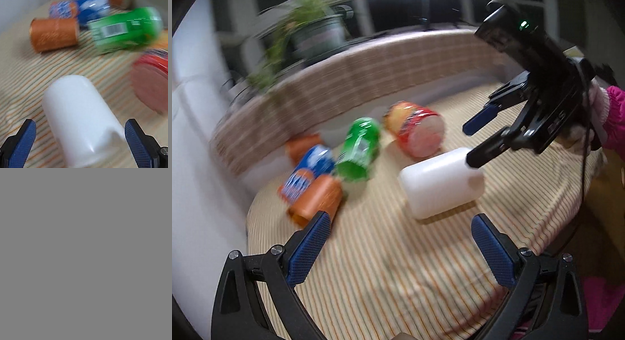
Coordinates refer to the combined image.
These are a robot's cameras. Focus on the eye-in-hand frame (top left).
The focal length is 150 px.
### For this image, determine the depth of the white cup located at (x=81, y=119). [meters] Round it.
0.14

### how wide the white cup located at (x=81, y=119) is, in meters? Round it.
0.07

